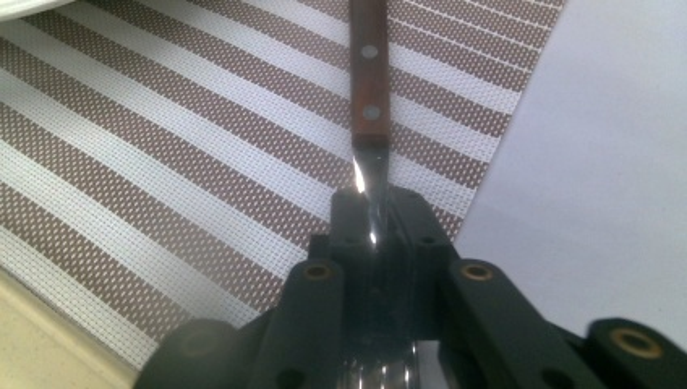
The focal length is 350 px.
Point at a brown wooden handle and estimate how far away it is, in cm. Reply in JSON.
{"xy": [370, 112], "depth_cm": 9.9}
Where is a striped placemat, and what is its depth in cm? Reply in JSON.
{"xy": [175, 138], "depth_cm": 12.9}
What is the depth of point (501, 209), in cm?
11.5
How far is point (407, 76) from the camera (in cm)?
13.6
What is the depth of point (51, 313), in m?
0.102
